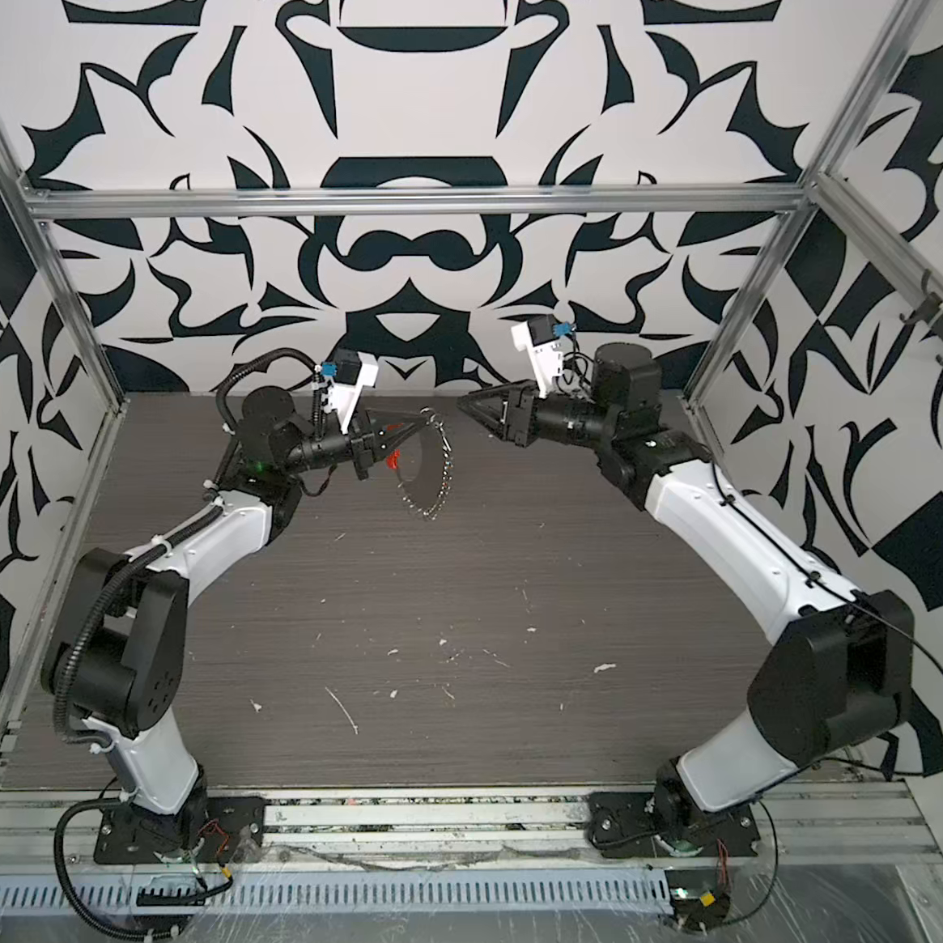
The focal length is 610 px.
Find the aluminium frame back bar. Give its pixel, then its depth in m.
(775, 201), 0.978 m
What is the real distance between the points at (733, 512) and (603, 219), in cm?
64.6
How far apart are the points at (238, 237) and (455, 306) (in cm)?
40.4
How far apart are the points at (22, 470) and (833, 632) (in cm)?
104.1
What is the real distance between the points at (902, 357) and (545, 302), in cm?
52.1
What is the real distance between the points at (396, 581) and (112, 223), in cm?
74.2
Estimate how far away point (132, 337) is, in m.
1.187
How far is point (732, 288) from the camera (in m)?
1.103
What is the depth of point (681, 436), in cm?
62.5
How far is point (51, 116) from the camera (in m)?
0.878
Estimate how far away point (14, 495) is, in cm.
95.8
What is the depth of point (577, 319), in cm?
116.2
